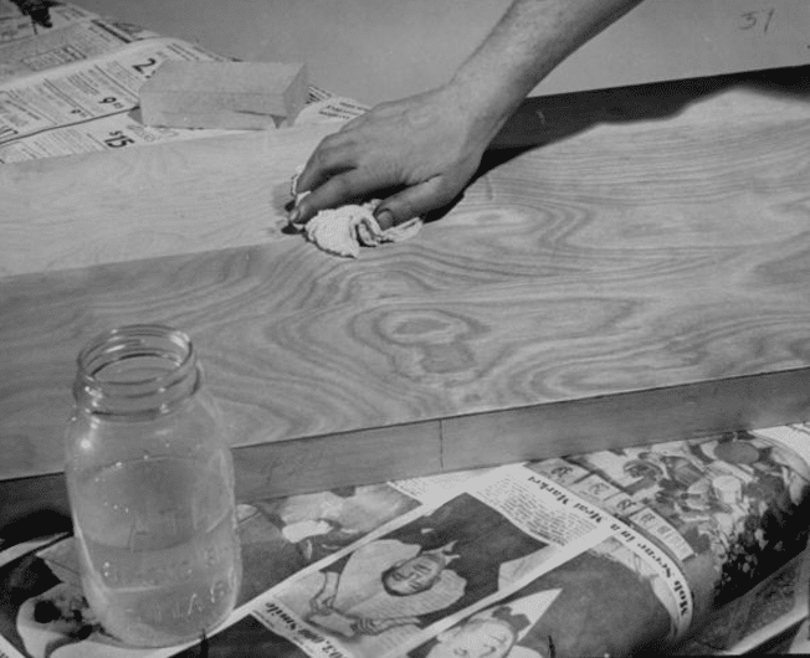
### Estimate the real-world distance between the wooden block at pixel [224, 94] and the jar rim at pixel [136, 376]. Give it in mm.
480 mm

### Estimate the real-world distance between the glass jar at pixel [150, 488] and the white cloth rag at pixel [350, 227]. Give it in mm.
297 mm

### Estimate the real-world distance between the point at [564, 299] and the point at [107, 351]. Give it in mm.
320 mm

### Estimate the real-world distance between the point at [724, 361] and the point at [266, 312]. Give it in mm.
292 mm

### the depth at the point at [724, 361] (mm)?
1241 mm

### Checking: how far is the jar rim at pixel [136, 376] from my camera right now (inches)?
45.2 in

